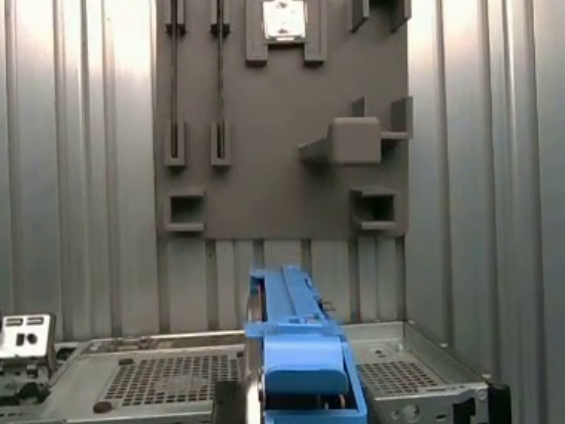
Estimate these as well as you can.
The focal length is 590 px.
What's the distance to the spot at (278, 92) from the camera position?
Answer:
Approximately 48.0 centimetres.
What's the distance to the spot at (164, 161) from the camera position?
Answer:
Approximately 45.1 centimetres.
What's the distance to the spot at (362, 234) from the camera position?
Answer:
Approximately 49.4 centimetres.
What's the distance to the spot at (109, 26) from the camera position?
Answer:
Approximately 47.4 centimetres.
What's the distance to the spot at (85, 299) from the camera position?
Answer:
Approximately 48.0 centimetres.
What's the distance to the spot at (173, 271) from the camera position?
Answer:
Approximately 48.6 centimetres.
